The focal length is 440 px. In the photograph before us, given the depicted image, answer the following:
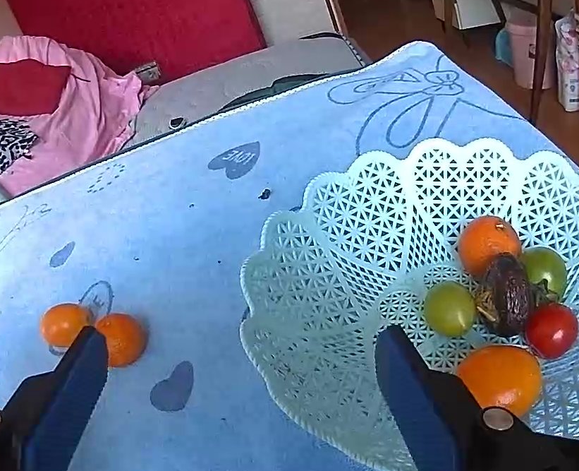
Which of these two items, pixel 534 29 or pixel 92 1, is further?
pixel 92 1

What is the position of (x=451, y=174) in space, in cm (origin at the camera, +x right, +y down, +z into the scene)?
(10.8, -3.9, 27.2)

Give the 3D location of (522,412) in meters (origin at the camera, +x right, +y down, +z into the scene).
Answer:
(0.102, 0.075, 0.156)

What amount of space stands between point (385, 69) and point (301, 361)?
1.496ft

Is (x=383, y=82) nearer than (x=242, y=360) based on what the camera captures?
No

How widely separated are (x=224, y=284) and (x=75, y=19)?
331.0 cm

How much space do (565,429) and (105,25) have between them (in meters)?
3.411

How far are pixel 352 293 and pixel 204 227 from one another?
176mm

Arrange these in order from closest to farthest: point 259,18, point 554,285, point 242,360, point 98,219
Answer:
point 554,285, point 242,360, point 98,219, point 259,18

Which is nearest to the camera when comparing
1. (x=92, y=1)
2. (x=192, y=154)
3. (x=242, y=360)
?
(x=242, y=360)

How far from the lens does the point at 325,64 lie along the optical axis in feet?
5.632

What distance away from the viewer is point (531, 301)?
186 millimetres

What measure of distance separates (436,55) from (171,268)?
17.07 inches

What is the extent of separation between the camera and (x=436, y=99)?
1.391ft

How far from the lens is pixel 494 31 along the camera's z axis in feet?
7.865

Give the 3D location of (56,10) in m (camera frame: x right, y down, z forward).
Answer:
(-1.747, -1.741, 2.662)

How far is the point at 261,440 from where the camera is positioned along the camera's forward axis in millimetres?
214

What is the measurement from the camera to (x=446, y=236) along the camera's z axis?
0.886 feet

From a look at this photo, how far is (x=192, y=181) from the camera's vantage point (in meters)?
0.458

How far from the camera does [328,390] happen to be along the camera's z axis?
0.626 ft

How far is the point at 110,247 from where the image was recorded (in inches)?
16.01

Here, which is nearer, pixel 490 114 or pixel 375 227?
pixel 375 227

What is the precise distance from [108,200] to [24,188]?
0.893 meters
